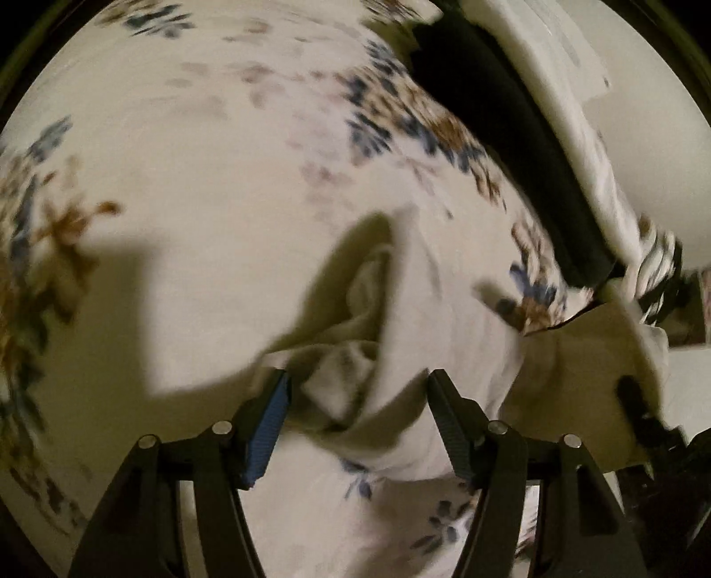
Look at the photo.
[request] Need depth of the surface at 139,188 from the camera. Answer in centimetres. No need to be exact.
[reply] About 10 cm.
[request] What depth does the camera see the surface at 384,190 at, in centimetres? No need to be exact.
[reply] Looks like 17 cm.
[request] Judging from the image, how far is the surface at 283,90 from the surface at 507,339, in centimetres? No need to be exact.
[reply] 23 cm or so.
